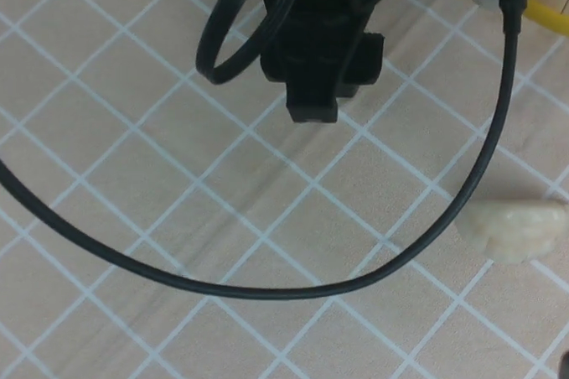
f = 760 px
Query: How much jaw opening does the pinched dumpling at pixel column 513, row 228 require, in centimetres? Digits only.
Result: 3.2
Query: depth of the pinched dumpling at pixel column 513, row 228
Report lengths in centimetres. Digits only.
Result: 37.4
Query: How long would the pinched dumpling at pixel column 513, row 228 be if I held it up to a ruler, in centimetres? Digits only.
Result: 5.3
